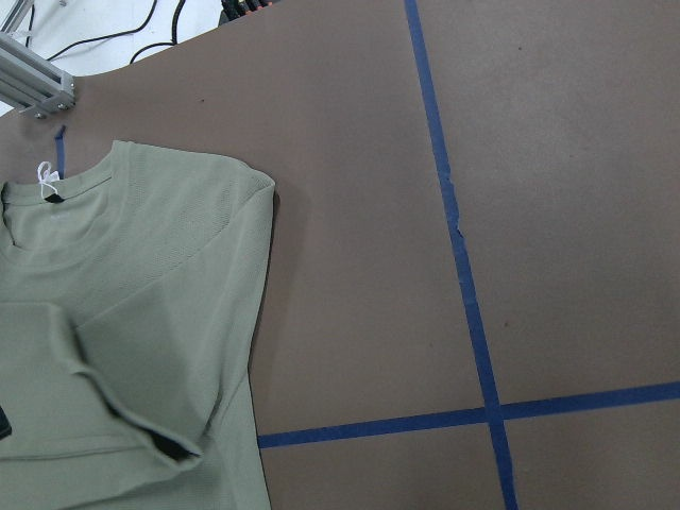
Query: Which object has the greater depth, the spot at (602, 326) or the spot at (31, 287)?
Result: The spot at (31, 287).
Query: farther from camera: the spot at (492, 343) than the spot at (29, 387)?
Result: Nope.
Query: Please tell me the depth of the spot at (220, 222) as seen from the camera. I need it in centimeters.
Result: 44.7 cm.
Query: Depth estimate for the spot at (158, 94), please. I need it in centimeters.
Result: 51.1 cm.
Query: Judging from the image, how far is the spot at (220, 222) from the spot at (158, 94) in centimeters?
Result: 17.2 cm.
